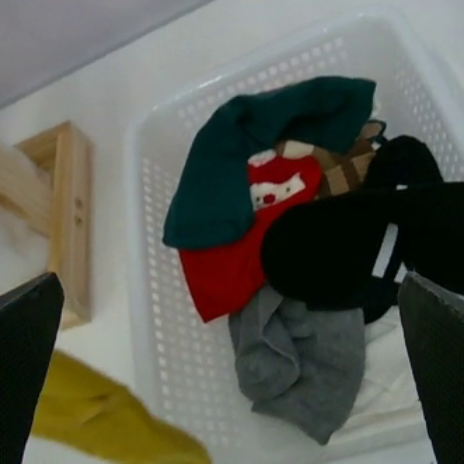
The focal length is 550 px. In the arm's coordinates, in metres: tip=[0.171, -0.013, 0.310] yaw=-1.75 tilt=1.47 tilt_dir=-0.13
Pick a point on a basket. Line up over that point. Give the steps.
Basket: at (383, 44)
Going straight down, the gripper lands at: (408, 458)
Offset right in the picture ≈ 0.044 m (measured in the arm's xy plane; from this camera angle, the point appears left of the landing spot)
Offset up in the picture ≈ 0.304 m
Picture right, in the arm's axes = (cos(yaw), sin(yaw)) = (cos(-1.75), sin(-1.75)) = (-0.178, -0.984)
Picture up, in the arm's axes = (-sin(yaw), cos(yaw)) = (0.984, -0.178)
Move = offset right * picture right + offset up * picture up = 0.044 * (-0.178, -0.984) + 0.304 * (0.984, -0.178) = (0.291, -0.097) m
Target = tip + move = (0.171, -0.013) + (0.291, -0.097) = (0.462, -0.110) m
Length of the move = sqrt(0.291^2 + (-0.097)^2) = 0.307 m
Lined up to begin with (within 0.02 m)? 0.307 >= 0.02, so no
